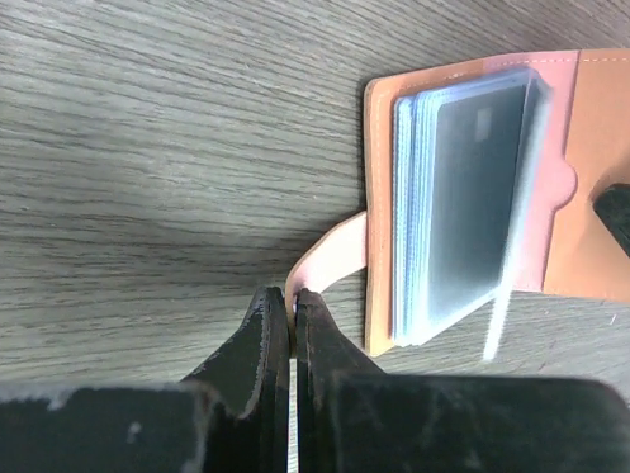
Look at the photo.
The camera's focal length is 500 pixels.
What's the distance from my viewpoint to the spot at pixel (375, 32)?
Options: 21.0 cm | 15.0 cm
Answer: 15.0 cm
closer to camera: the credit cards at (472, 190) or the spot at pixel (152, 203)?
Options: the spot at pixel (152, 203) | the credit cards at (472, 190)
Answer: the spot at pixel (152, 203)
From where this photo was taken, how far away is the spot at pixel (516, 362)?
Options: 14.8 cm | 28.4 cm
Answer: 28.4 cm
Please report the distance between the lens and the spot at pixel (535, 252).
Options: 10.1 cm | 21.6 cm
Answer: 21.6 cm
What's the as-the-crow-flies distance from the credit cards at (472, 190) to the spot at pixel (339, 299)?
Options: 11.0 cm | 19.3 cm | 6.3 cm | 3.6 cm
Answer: 6.3 cm
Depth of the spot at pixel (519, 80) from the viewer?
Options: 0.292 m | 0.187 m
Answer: 0.187 m
